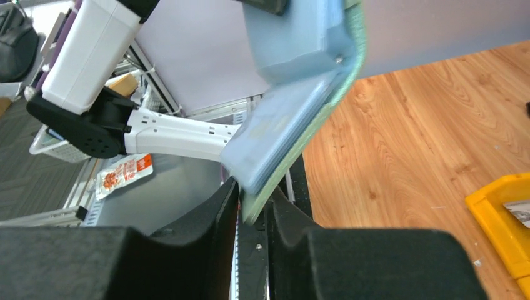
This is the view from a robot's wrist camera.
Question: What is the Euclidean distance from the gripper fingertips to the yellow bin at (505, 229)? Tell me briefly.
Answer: The fingertips are 417 millimeters from the yellow bin.

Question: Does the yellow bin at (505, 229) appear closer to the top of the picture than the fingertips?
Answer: No.

